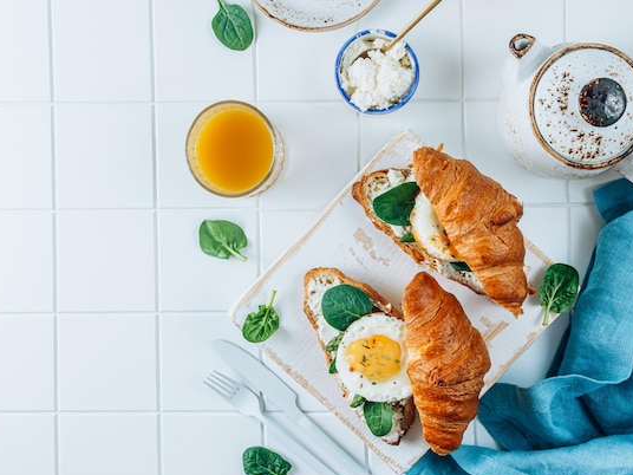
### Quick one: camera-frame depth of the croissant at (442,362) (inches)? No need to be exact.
It's about 39 in away.

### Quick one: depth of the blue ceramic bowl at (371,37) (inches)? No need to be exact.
It's about 41 in away.

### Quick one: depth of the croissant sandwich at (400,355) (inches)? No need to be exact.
It's about 40 in away.

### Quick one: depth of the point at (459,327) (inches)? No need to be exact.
It's about 39 in away.

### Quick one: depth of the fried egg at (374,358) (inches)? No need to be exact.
It's about 40 in away.

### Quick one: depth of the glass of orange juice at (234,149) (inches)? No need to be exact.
It's about 41 in away.

